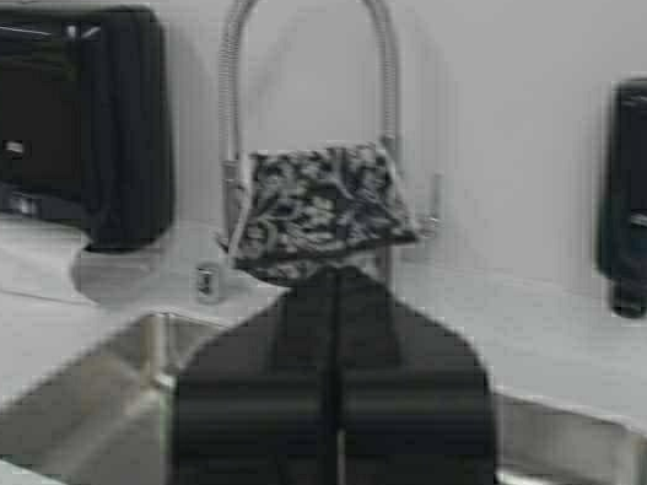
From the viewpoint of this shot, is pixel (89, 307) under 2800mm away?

Yes.

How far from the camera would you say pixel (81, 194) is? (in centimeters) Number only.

105.5

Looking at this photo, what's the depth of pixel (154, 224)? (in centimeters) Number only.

111.6

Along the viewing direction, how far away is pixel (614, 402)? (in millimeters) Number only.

913

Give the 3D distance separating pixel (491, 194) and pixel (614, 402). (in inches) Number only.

11.4

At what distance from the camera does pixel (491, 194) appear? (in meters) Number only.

0.969

